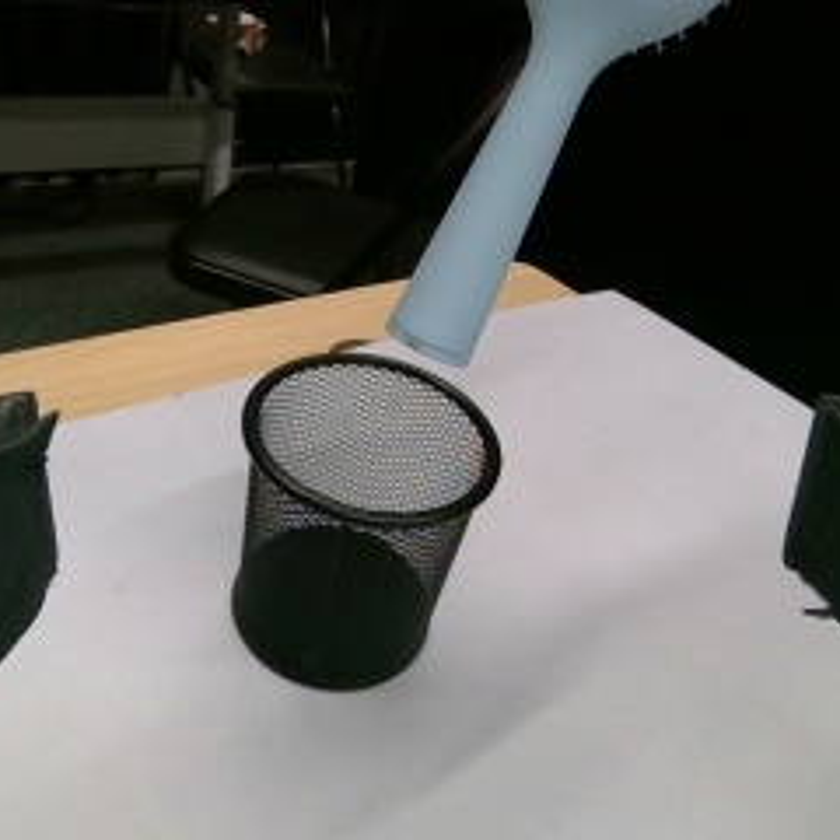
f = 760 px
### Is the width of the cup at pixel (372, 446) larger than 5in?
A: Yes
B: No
B: No

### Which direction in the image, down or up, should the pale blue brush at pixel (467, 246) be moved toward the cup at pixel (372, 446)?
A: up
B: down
B: down

